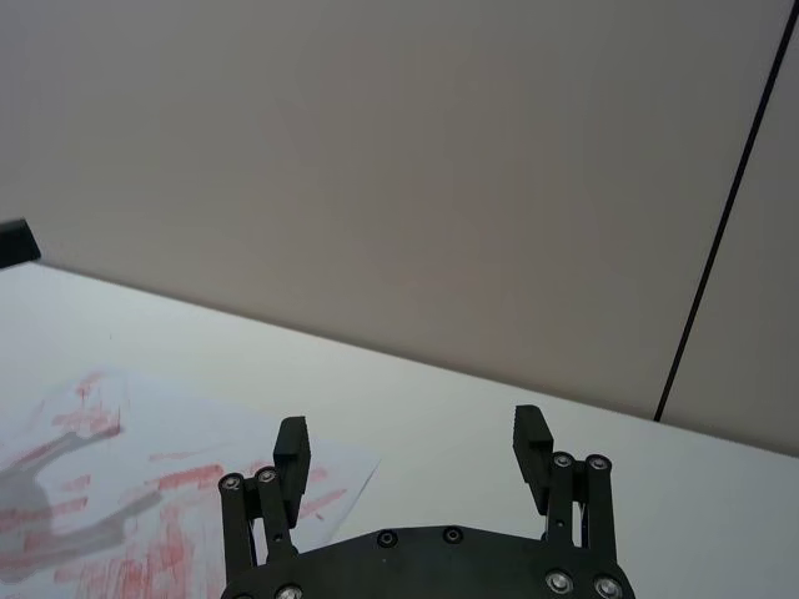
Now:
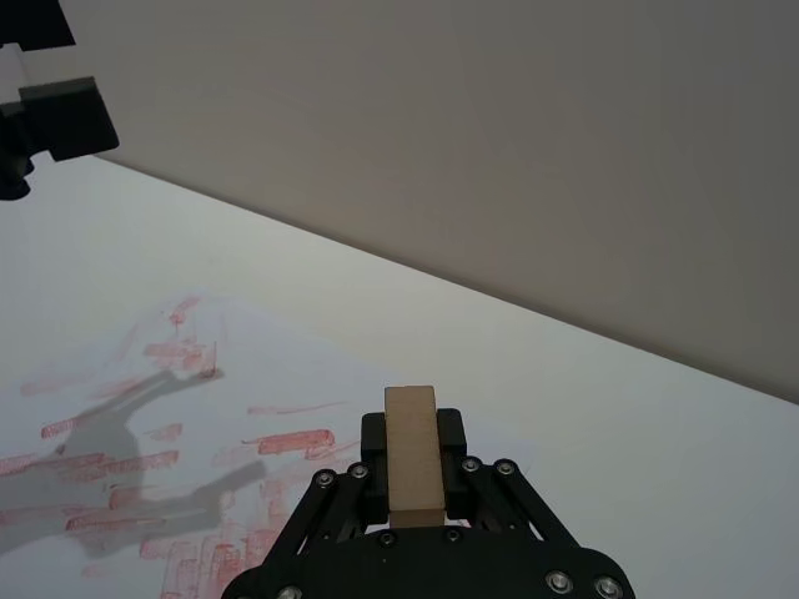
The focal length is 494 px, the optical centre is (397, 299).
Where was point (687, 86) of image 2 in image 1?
[457, 189]
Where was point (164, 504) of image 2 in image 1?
[75, 539]
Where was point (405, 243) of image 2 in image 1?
[284, 311]
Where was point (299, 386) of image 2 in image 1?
[193, 434]
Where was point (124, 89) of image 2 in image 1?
[24, 192]
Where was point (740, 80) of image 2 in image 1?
[486, 186]
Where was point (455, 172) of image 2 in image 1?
[315, 253]
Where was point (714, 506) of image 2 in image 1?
[509, 482]
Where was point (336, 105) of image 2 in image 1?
[218, 204]
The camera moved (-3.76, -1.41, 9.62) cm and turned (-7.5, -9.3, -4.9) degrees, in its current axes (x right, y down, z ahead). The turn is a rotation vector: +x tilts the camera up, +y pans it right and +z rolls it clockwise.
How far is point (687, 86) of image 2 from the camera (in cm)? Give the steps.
Same point in image 1: (457, 189)
Lens distortion: small
Without the rotation = (457, 189) rotated by (7.5, 9.3, 4.9) degrees = (558, 123)
Parallax in x = 558 - 687 = -129 px
Pixels from centre = 558 - 397 = 161 px
Depth = (focal length * move right - pixels from centre * move ahead) / parallax = (494 * (-3.76) - 161 * 9.62) / (-129) = (-1857.44 - 1548.82) / (-129) = -3406.26 / (-129) = 26.4 cm
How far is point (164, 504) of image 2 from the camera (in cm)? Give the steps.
Same point in image 1: (75, 539)
Lens distortion: small
Without the rotation = (75, 539) rotated by (7.5, 9.3, 4.9) degrees = (177, 426)
Parallax in y = 426 - 504 = -78 px
Pixels from centre = 426 - 299 = 127 px
Depth = (focal length * move down - pixels from centre * move ahead) / parallax = (494 * (-1.41) - 127 * 9.62) / (-78) = (-696.54 - 1221.74) / (-78) = -1918.28 / (-78) = 24.6 cm
